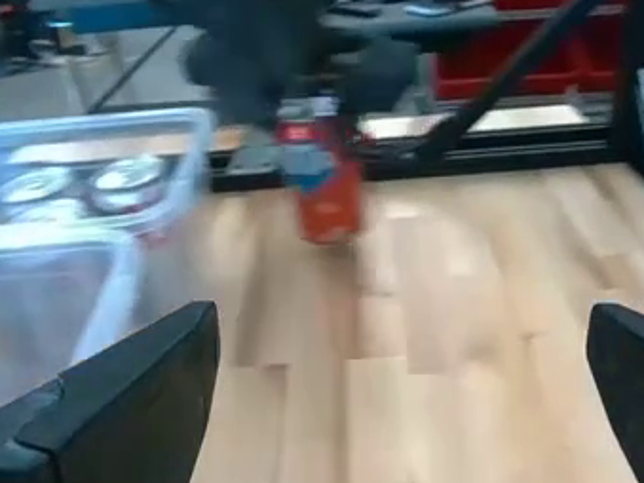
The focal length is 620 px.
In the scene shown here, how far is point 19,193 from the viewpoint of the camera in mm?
458

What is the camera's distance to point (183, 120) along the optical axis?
0.493 meters

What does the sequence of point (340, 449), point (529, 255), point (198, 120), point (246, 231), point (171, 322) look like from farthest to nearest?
point (246, 231) > point (529, 255) > point (198, 120) > point (340, 449) > point (171, 322)

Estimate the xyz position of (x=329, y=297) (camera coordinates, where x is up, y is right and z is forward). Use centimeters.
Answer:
(-4.7, 0.7, 52.1)

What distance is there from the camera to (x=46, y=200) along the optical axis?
452mm

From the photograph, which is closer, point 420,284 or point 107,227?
point 107,227

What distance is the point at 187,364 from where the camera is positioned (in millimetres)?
90

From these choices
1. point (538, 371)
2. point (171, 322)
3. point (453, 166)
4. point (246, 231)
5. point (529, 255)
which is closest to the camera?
point (171, 322)

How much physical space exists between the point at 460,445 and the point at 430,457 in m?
0.021

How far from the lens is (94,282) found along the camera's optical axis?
0.346 metres

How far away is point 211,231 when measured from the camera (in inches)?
24.85

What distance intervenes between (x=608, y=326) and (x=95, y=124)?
18.88 inches

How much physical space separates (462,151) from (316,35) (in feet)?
1.015

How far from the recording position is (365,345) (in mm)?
470

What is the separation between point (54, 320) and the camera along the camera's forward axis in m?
0.367

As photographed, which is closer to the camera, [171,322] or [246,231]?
[171,322]

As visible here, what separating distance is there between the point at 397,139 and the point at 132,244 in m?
0.454

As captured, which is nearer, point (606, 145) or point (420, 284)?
point (420, 284)

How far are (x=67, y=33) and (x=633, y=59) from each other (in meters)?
0.933

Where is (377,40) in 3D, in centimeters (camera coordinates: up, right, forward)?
(15.0, 4.1, 45.4)

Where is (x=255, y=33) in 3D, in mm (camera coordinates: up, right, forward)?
(135, -43, 398)

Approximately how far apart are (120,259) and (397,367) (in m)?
0.215

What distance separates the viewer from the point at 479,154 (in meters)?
0.675
